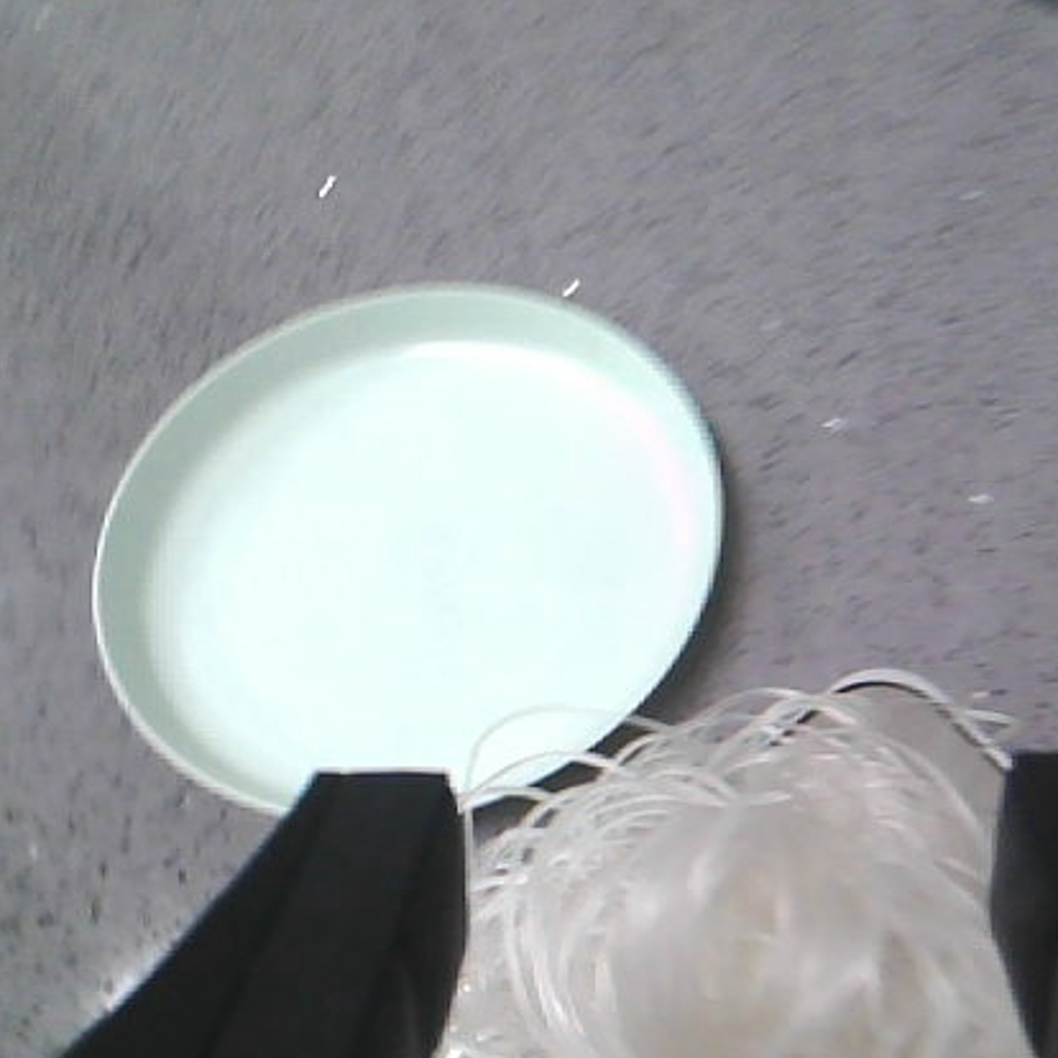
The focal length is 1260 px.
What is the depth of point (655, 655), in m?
0.355
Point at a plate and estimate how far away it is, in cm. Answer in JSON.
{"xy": [420, 522], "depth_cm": 39.3}
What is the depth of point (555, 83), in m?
0.498
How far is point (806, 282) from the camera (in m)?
0.439
